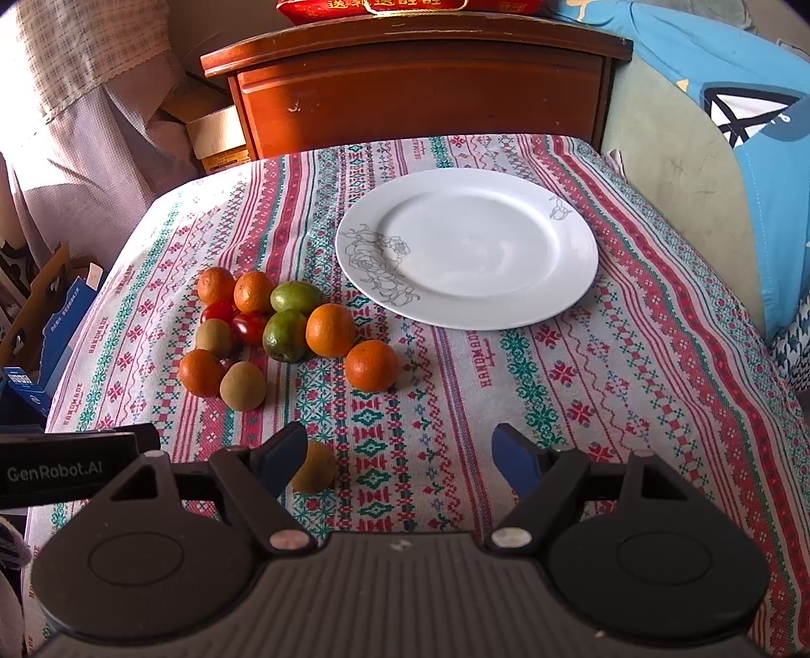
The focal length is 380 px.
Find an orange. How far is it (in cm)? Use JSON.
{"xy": [369, 366], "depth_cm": 19.9}
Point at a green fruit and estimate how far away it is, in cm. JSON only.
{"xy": [285, 332], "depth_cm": 22.0}
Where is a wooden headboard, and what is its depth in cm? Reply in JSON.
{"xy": [367, 78], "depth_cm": 34.5}
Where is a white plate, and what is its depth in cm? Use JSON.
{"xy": [479, 250], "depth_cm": 28.1}
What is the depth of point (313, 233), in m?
0.312
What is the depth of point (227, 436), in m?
0.202
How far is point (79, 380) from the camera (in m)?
0.231
